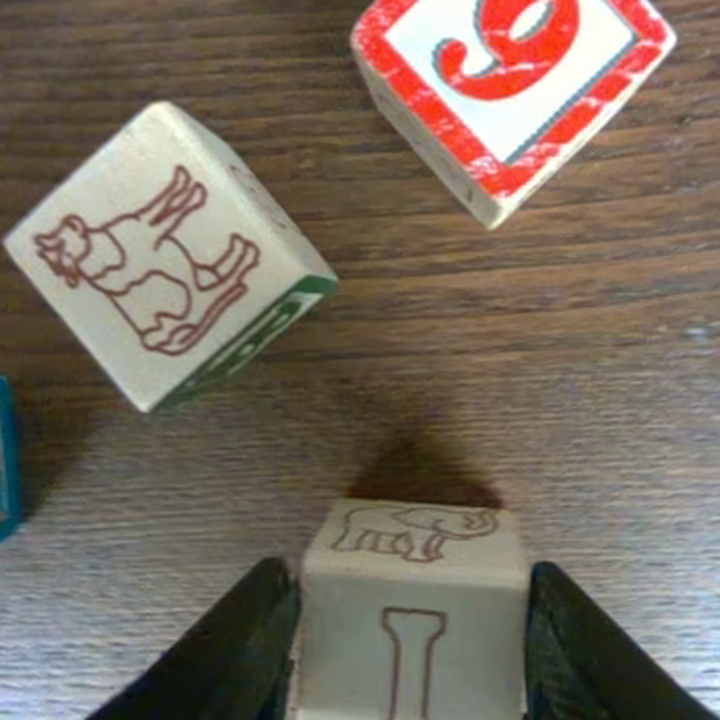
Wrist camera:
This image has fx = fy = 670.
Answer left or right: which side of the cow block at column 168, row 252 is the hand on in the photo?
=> Right
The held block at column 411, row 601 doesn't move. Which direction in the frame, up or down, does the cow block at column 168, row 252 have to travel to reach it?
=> Down
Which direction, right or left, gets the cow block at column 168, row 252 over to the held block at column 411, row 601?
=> Right
